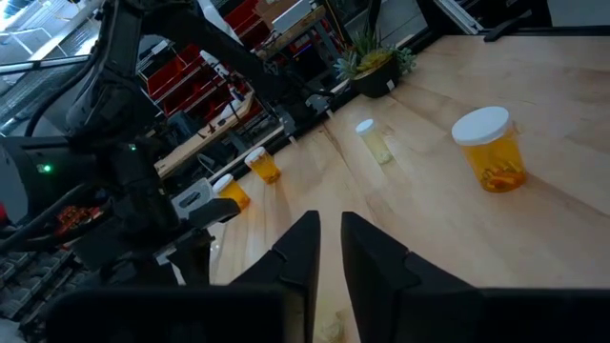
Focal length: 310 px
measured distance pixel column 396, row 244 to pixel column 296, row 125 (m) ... 0.678
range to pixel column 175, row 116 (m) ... 3.410
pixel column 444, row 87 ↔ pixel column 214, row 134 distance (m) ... 1.938
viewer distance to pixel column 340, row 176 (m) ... 0.477
